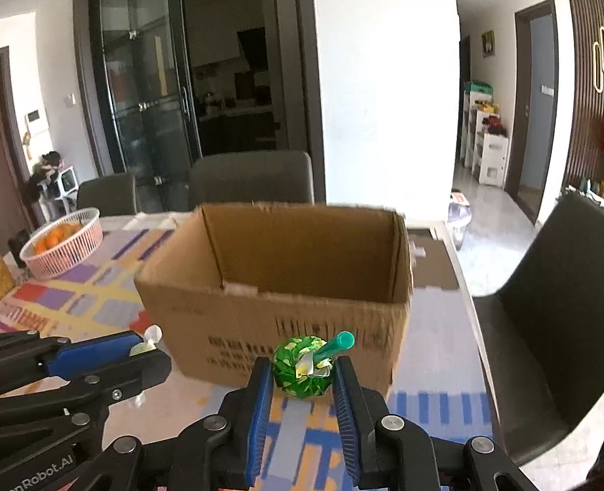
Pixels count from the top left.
A string stretched from the spot at (x=304, y=201) to the spot at (x=483, y=288) would measure 1.31 m.
A string stretched from the spot at (x=294, y=351) to the spot at (x=172, y=57) would measure 1.84 m.
A string stretched from the spot at (x=387, y=379) to the spot at (x=206, y=89) would measure 4.18 m.
The estimated depth of the spot at (x=304, y=201) from the camera is 0.78 m.
The camera is separated from the spot at (x=172, y=57) by 1.37 m.
